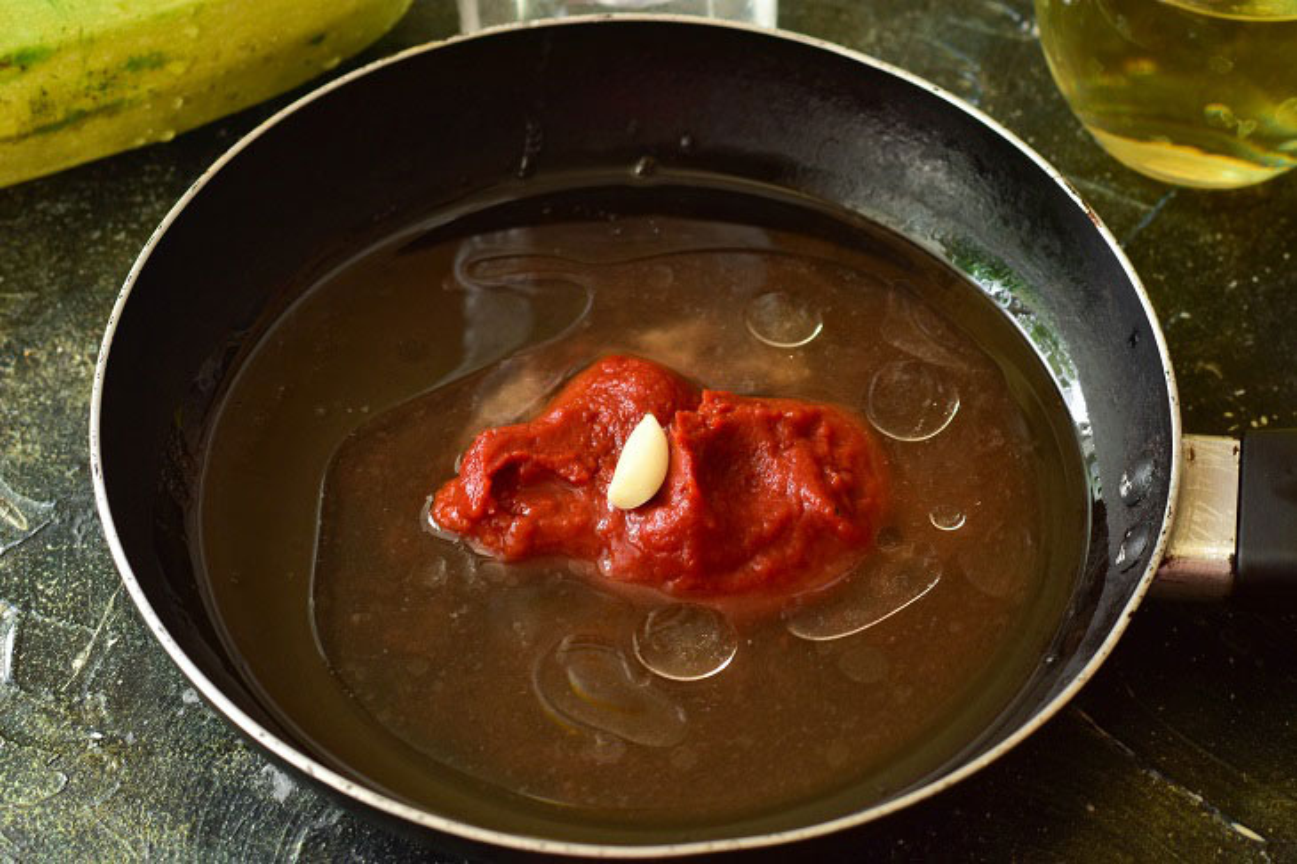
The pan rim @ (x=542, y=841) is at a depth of 40.5 cm.
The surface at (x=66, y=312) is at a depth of 55.8 cm.
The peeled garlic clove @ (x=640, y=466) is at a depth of 47.7 cm.
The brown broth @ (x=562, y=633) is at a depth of 47.3 cm.
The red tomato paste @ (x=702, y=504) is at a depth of 47.4 cm.
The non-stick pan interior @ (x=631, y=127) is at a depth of 56.5 cm.
